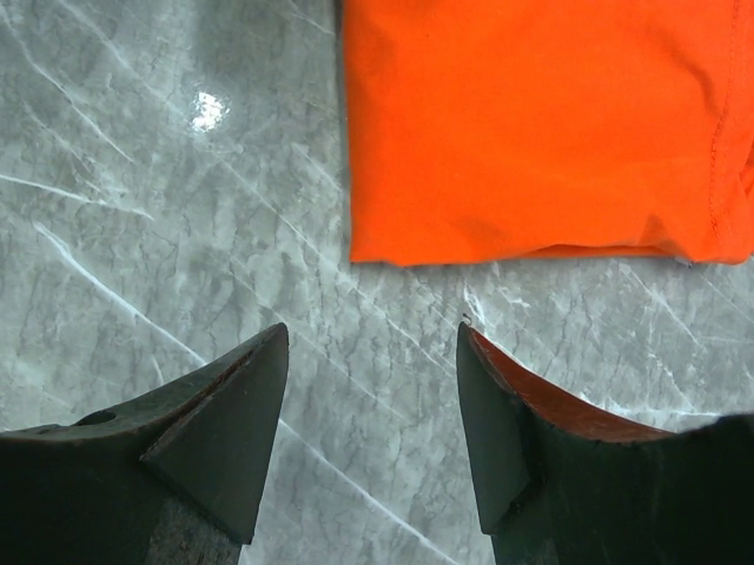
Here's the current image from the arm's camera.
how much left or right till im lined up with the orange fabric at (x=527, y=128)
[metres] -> 0.069 meters right to line up with the orange fabric.
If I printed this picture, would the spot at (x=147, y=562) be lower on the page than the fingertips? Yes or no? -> Yes.
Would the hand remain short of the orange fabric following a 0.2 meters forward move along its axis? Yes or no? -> no
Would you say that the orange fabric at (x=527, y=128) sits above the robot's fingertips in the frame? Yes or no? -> Yes.
